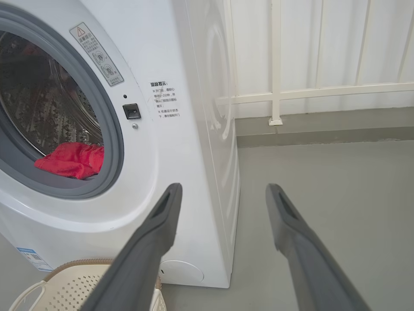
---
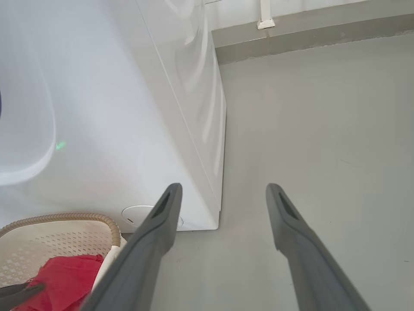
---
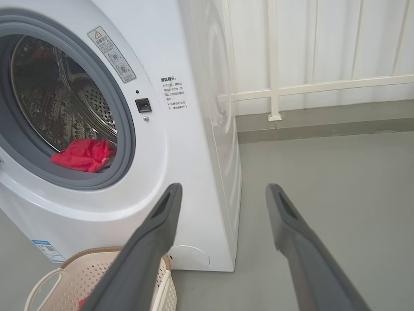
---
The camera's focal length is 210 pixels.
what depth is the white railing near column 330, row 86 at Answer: Depth: 1139 millimetres.
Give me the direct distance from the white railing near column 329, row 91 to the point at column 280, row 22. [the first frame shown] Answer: About 425 millimetres.
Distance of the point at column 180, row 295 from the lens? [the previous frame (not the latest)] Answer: Approximately 369 millimetres.
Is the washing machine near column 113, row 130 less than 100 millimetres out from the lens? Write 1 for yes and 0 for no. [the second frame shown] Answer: 0
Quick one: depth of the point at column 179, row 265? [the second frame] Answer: Close to 408 millimetres.
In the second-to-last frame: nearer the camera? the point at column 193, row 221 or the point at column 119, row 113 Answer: The point at column 119, row 113.
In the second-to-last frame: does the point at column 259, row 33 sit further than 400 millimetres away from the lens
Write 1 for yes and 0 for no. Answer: 1
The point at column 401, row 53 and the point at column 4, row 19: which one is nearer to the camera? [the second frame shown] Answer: Should be the point at column 4, row 19.
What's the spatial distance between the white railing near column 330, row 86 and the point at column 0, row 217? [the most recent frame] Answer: 1798 millimetres or so.
